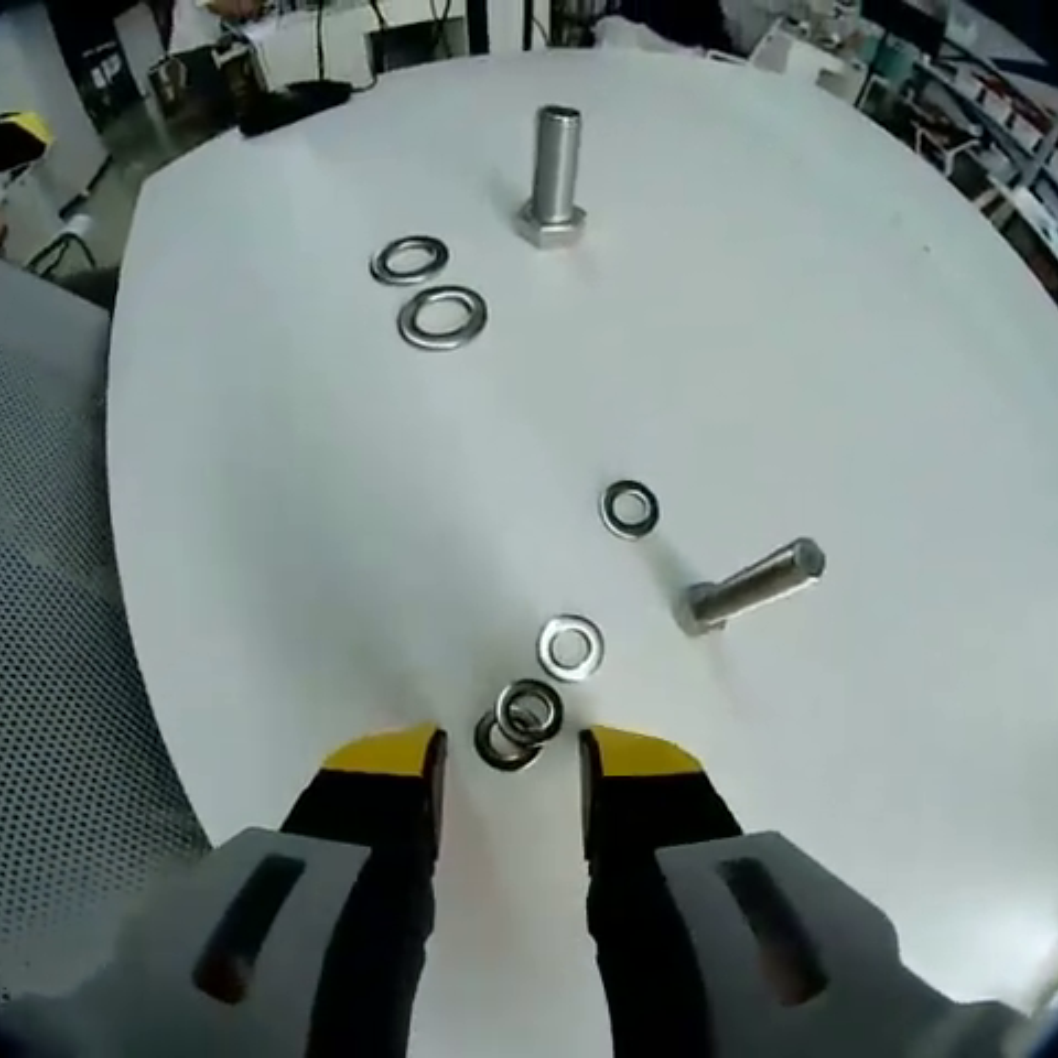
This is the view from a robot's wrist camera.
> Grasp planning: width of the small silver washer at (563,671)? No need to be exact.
Probably around 2 cm.
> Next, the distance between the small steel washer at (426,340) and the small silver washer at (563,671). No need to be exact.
My estimate is 13 cm.
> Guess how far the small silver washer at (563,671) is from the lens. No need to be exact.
About 13 cm.
